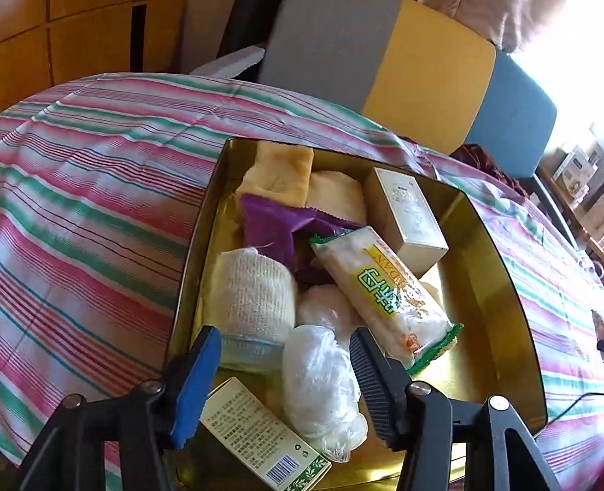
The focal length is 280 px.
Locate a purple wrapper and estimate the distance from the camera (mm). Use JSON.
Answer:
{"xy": [272, 225], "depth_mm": 196}

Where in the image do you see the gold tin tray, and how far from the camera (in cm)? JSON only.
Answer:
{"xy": [502, 275], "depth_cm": 22.8}

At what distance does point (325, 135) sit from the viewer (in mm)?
392

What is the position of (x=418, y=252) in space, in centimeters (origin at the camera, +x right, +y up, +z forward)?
(9.7, -0.5, 22.1)

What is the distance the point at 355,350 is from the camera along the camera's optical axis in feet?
0.364

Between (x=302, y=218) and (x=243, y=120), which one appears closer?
(x=302, y=218)

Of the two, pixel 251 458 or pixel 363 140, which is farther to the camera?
pixel 363 140

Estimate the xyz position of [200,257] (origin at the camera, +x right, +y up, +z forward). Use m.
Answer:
(-0.066, -0.007, 0.176)

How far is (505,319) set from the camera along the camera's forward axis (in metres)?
0.214

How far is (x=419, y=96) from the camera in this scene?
2.597ft

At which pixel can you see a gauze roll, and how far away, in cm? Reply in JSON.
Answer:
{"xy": [252, 294], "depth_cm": 15.2}

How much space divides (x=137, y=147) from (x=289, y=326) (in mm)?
281

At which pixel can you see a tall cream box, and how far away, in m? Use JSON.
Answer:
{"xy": [407, 220], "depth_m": 0.227}

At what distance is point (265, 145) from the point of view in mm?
243

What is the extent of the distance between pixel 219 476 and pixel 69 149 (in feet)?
1.280

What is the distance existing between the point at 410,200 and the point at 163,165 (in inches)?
10.04

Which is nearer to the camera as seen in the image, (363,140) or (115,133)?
(115,133)

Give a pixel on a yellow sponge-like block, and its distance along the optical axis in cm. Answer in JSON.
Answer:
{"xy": [282, 169], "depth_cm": 23.5}

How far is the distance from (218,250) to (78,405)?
0.562ft

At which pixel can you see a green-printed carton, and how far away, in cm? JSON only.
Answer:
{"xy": [263, 441], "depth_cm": 11.2}

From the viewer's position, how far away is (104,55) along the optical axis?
1.966 feet

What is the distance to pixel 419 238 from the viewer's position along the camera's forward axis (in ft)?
0.712

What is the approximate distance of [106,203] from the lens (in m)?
0.224
